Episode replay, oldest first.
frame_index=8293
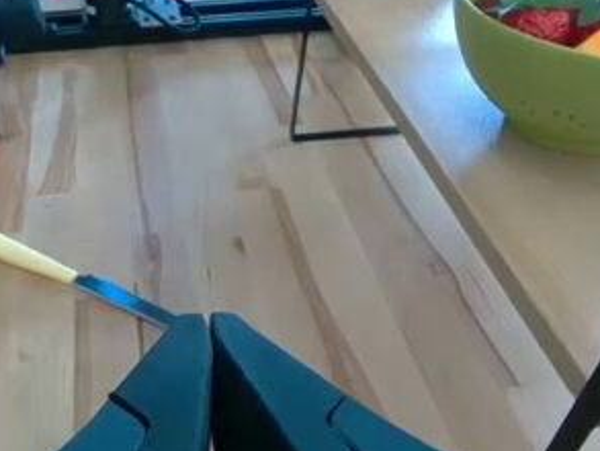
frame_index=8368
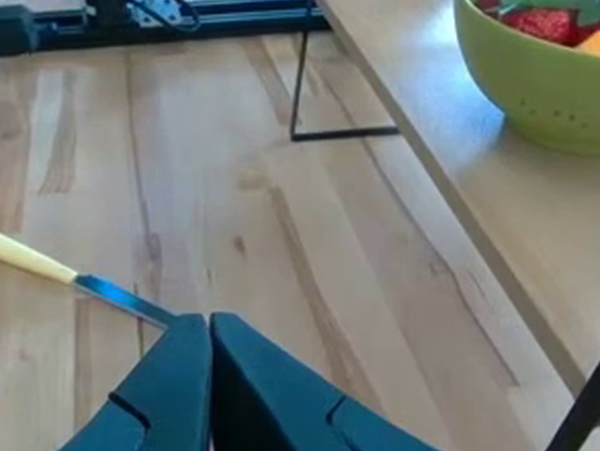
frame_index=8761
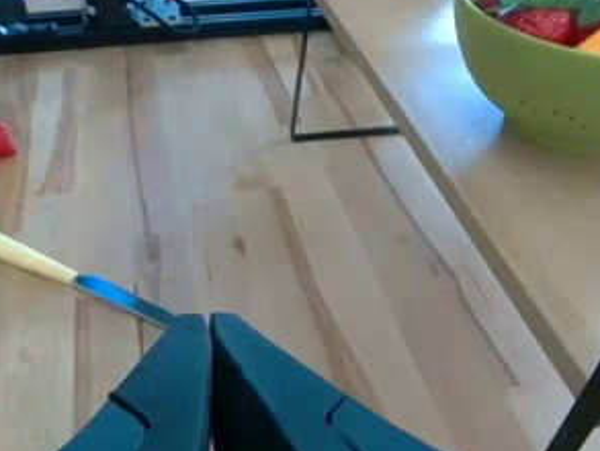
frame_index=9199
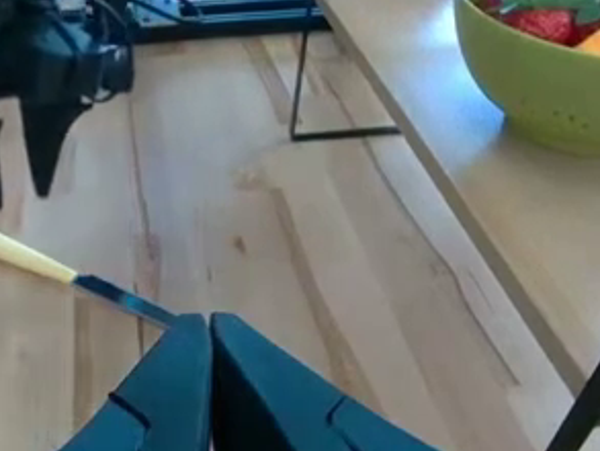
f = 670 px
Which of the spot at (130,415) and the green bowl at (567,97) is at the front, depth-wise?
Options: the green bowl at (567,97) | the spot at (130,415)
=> the spot at (130,415)
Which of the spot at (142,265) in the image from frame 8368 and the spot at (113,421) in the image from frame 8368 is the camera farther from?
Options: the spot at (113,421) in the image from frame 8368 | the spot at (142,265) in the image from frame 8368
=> the spot at (142,265) in the image from frame 8368
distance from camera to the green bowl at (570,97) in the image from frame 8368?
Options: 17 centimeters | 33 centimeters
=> 33 centimeters
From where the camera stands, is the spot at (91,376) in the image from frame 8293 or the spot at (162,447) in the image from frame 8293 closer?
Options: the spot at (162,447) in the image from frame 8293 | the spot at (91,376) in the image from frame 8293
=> the spot at (162,447) in the image from frame 8293
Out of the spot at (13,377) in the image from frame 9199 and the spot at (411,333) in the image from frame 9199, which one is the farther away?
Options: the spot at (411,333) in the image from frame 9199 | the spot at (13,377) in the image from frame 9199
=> the spot at (411,333) in the image from frame 9199
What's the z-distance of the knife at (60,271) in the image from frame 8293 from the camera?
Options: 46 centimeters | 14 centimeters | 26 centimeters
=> 46 centimeters
